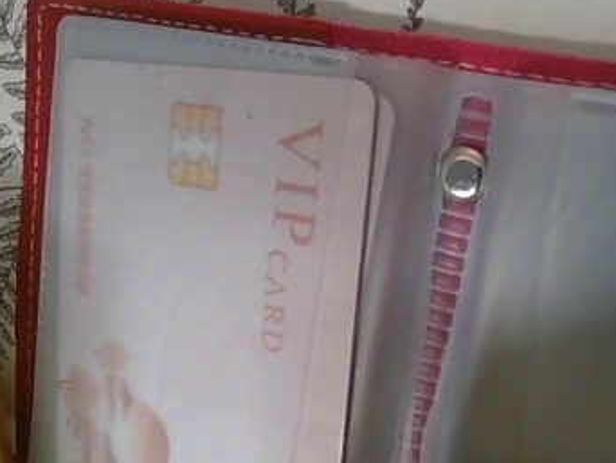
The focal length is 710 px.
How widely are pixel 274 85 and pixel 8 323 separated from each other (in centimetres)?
8.2

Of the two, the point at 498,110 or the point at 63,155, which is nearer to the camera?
the point at 498,110

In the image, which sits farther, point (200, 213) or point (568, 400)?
point (200, 213)

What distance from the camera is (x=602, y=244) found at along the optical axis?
7.7cm

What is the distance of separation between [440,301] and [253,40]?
0.148 ft

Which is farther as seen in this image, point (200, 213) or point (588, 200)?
point (200, 213)

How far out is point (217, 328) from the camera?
0.107m

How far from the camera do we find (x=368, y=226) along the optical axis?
9.2 cm

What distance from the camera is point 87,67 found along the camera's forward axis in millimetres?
118

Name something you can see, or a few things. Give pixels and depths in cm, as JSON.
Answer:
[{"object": "pale VIP card", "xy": [197, 321], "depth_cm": 10.9}, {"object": "small metal snap", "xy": [460, 175], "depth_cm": 8.5}]

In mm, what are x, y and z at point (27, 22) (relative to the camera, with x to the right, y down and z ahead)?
(-49, -37, 134)

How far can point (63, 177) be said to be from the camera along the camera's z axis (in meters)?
0.122

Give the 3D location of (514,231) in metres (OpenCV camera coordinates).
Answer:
(0.025, 0.000, 0.083)

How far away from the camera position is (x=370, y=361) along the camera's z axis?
9.4 cm

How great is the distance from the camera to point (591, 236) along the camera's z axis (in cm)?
7.7

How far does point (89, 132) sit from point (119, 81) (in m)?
0.010

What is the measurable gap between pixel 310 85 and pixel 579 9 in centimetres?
3.6

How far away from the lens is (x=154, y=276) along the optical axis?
0.370ft
